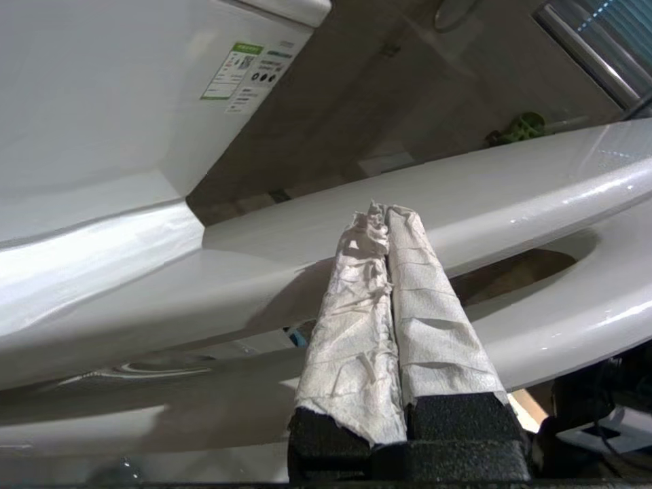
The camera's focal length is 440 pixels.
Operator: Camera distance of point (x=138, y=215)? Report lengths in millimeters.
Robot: 528 millimeters
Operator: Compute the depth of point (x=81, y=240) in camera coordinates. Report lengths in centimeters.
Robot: 45 centimeters
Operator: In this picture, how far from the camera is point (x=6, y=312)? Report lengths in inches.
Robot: 14 inches
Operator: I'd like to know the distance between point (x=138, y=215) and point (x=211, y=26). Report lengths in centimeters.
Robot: 25 centimeters
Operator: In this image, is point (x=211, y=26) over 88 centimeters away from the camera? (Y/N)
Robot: N
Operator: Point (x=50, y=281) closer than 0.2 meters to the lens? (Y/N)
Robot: N
